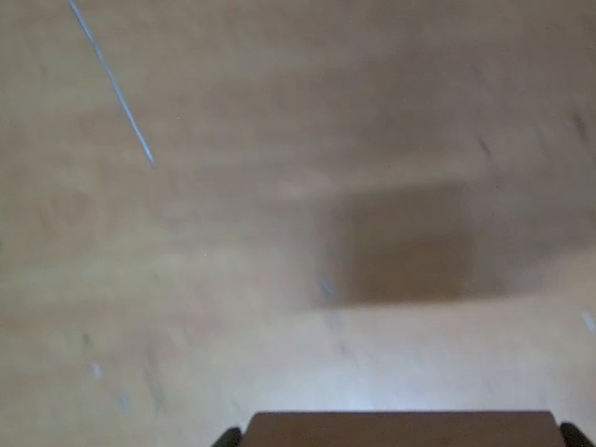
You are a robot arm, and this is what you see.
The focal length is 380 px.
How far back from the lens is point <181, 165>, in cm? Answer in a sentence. The camera is separated from point <181, 165> by 13.8 cm.
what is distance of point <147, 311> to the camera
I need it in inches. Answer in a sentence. The camera is separated from point <147, 311> by 5.9 in.
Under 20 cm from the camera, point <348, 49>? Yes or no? yes
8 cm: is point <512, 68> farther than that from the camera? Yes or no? yes
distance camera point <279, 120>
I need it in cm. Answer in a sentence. The estimated depth of point <279, 120> from the camera is 12.6 cm.
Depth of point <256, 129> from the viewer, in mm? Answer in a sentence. Point <256, 129> is at a depth of 129 mm.
